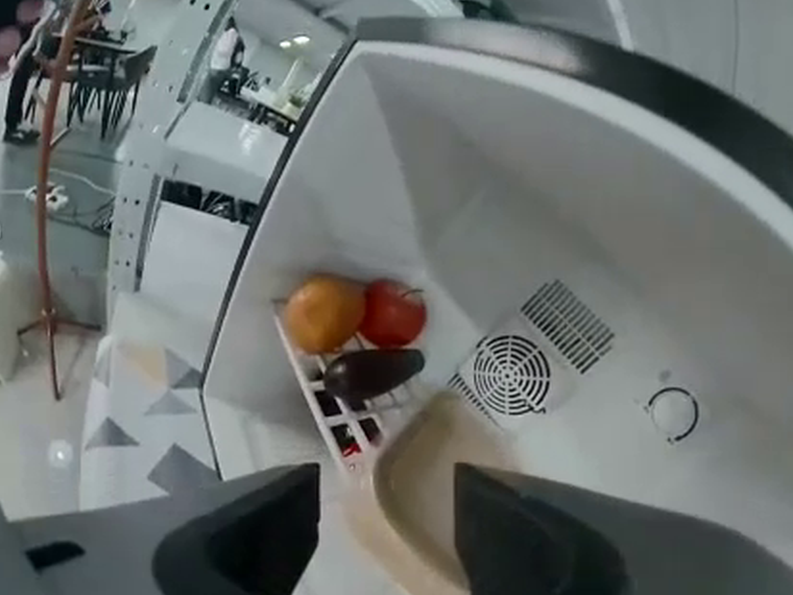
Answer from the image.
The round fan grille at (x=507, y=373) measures 7.8 centimetres across.
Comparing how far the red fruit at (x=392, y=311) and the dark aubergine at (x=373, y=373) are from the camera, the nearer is the dark aubergine.
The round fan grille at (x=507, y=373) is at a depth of 27.4 centimetres.
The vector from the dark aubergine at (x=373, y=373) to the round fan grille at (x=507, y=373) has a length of 13.4 centimetres.
